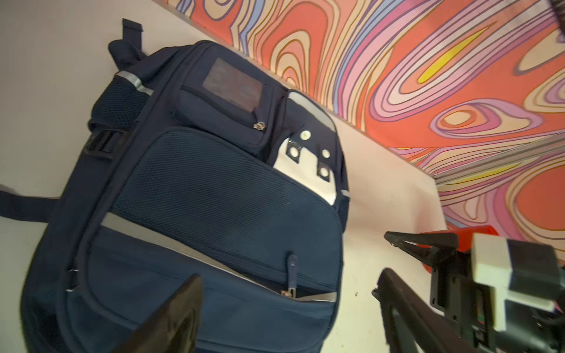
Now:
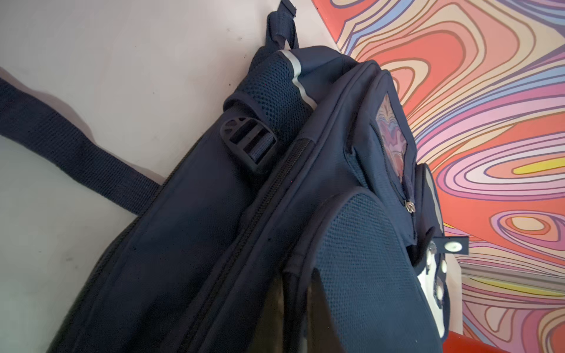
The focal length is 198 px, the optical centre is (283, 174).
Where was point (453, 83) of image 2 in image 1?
[332, 36]
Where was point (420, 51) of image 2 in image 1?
[294, 24]
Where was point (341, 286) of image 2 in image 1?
[203, 207]
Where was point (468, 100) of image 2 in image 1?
[350, 44]
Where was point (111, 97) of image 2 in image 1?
[59, 162]
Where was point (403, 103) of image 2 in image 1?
[307, 68]
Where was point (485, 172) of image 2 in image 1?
[400, 92]
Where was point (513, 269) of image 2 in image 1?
[474, 161]
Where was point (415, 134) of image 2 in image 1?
[331, 87]
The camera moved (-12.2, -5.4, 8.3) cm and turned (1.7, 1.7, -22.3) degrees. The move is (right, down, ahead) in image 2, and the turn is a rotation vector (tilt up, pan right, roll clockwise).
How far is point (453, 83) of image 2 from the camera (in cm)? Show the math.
Match in image 1: (332, 36)
Lens distortion: small, but non-square pixels can throw off triangulation
Depth by eye: about 36.3 cm
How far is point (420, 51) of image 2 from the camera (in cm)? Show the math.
Match in image 1: (294, 24)
Lens distortion: small, but non-square pixels can throw off triangulation
Depth by eye: about 34.8 cm
